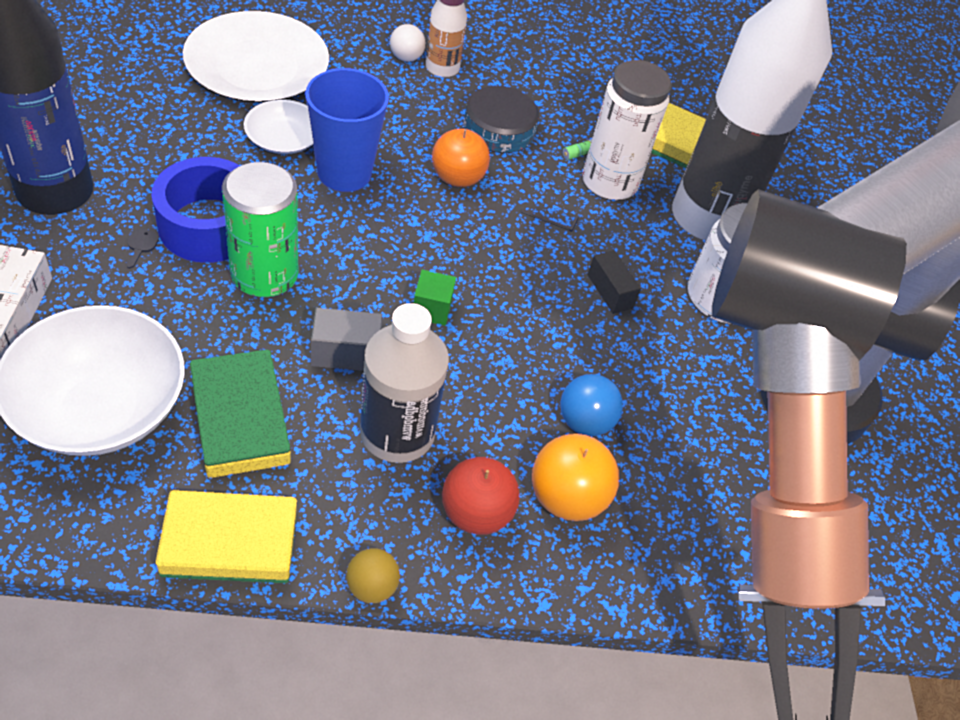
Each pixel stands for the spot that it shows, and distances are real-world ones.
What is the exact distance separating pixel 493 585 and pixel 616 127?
0.501 metres

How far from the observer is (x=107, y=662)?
5.205 feet

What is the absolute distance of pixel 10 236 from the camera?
0.987 meters

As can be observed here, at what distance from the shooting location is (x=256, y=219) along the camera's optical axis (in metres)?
0.894

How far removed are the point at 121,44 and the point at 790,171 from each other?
0.808m

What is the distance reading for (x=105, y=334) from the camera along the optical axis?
0.903m

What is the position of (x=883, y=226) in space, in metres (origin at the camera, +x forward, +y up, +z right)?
(0.617, 0.082, 0.248)

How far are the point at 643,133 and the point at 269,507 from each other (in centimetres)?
54.8

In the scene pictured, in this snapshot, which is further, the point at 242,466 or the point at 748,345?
the point at 748,345

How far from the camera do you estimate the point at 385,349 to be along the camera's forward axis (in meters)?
0.800

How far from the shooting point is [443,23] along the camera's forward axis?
1.168 metres

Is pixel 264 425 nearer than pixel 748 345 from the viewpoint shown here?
Yes

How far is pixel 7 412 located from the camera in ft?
2.702

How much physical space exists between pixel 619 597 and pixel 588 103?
0.645m

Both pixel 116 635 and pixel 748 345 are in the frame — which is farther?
pixel 116 635

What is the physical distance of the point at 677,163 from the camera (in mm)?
1183

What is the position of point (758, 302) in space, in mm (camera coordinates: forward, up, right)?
(612, 35, 169)
